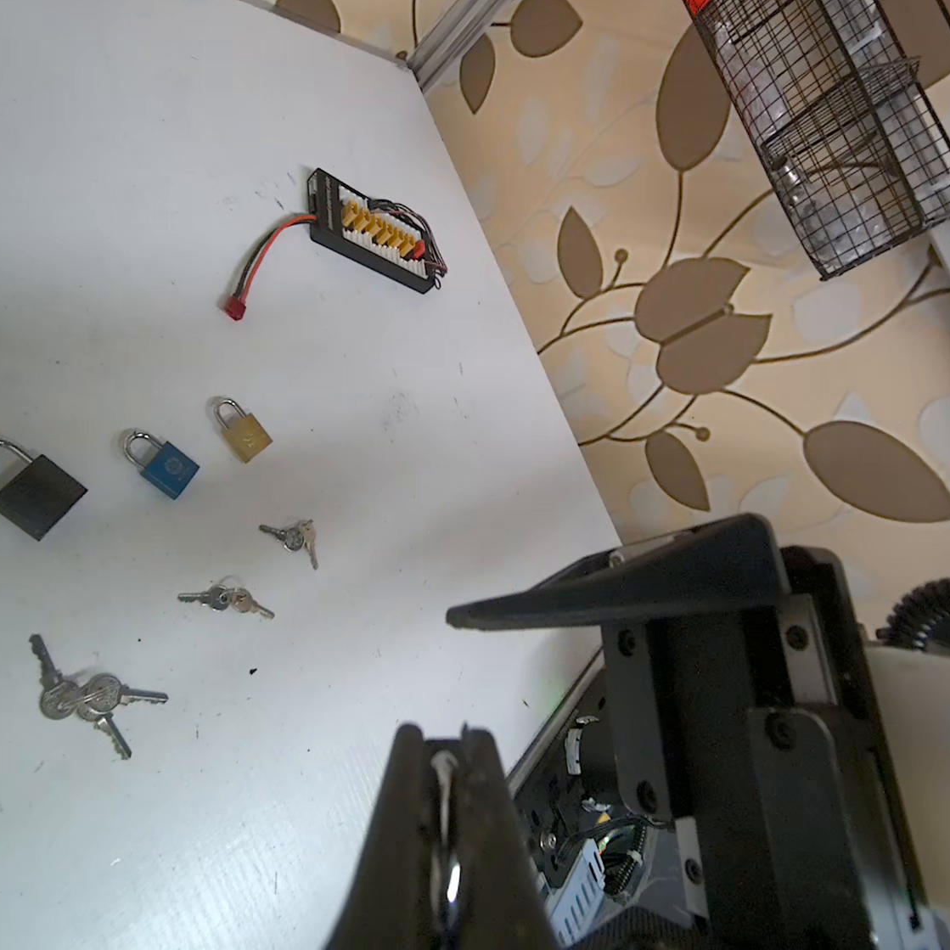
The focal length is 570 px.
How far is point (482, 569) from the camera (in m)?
0.516
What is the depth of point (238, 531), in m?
0.365
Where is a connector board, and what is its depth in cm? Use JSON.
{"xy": [362, 233], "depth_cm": 53.4}
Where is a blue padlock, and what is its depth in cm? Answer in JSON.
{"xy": [170, 470], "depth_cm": 33.8}
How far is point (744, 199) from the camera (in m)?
0.628
